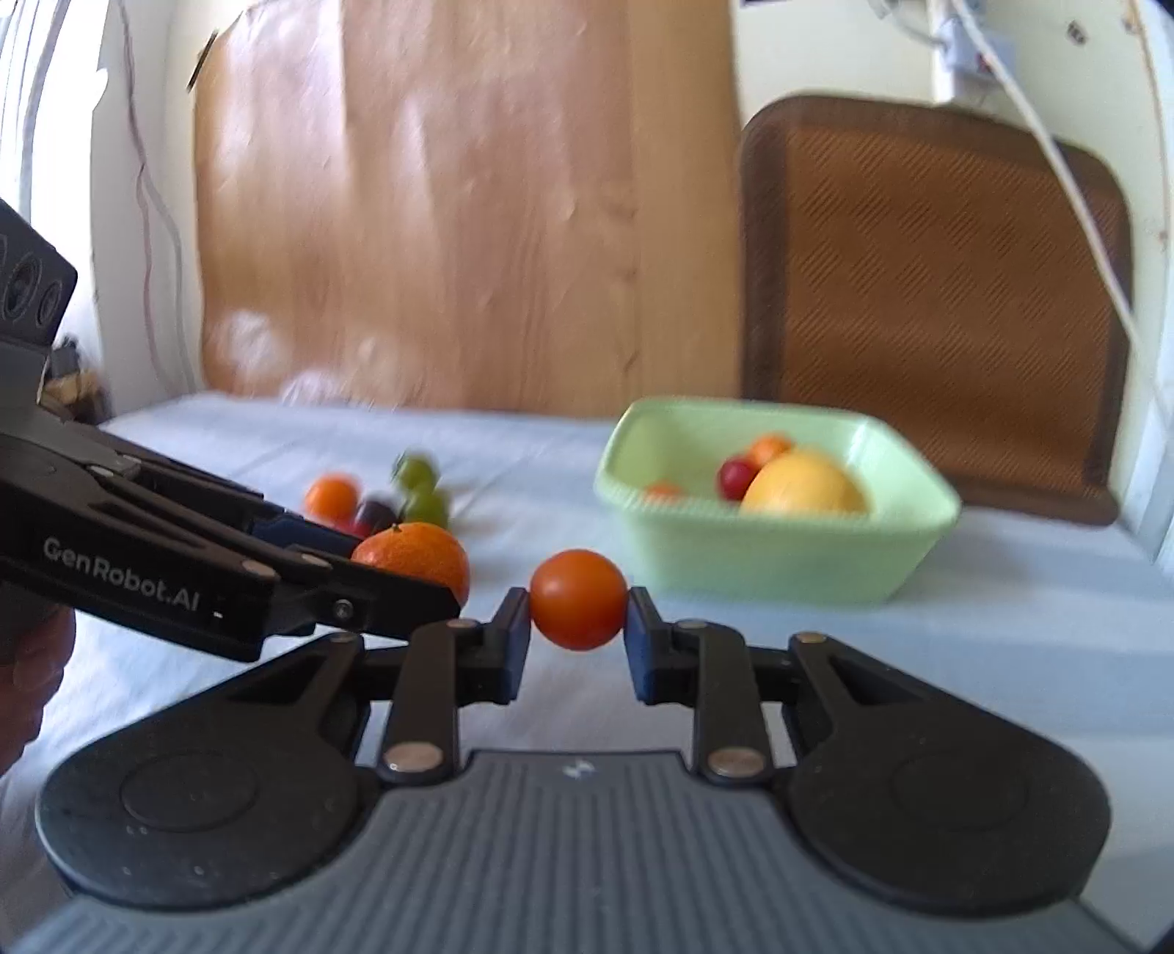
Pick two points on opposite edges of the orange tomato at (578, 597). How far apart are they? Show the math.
Actual size ~ 2.7 cm
Endpoints: (578, 550), (578, 651)
Size in the image = 651 - 550 = 101 px
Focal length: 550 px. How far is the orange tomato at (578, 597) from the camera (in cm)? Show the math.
Depth = focal length * actual size / size in the image = 550 * 2.7 / 101 = 14.7 cm
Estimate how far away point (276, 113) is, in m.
0.50
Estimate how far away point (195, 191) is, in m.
0.60
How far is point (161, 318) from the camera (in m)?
0.69
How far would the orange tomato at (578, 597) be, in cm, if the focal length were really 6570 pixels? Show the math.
Depth = focal length * actual size / size in the image = 6570 * 2.7 / 101 = 175.6 cm
